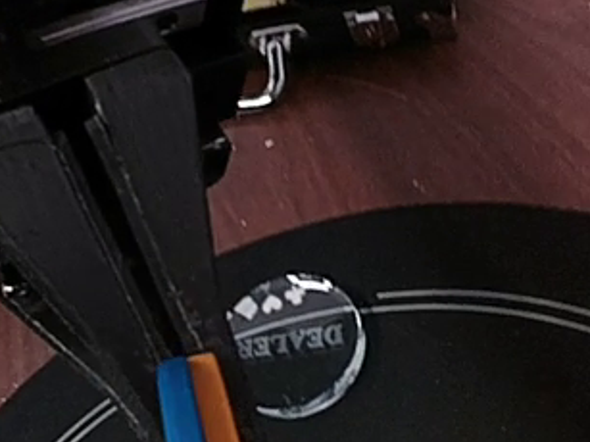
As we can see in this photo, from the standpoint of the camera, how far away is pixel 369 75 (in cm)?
35.7

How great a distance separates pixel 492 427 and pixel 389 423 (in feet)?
0.130

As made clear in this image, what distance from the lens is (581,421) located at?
0.213 meters

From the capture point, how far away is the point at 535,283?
25.1 centimetres

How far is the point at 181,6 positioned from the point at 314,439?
0.174 metres

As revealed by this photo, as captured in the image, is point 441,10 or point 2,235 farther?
point 441,10

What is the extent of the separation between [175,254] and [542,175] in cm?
21.9

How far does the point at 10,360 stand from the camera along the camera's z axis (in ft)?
1.060

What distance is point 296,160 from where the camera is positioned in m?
0.337

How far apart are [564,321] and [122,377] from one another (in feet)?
0.618

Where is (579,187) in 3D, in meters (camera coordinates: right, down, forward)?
(0.126, -0.015, 0.271)

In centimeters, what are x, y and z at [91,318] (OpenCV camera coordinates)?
(-3.3, 1.6, 10.2)

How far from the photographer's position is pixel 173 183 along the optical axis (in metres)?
0.112

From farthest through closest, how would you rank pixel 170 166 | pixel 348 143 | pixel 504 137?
pixel 348 143
pixel 504 137
pixel 170 166

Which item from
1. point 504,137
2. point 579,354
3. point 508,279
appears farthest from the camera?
point 504,137

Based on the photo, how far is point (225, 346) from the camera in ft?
0.351

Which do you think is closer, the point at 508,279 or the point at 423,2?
the point at 508,279

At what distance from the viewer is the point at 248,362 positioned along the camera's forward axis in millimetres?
270

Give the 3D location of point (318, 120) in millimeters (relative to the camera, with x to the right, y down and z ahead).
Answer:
(13, -54, 350)

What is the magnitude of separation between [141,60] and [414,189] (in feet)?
0.672

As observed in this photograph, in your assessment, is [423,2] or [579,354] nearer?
[579,354]

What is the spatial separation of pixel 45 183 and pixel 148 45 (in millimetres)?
33

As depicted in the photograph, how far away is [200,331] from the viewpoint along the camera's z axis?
4.19 inches
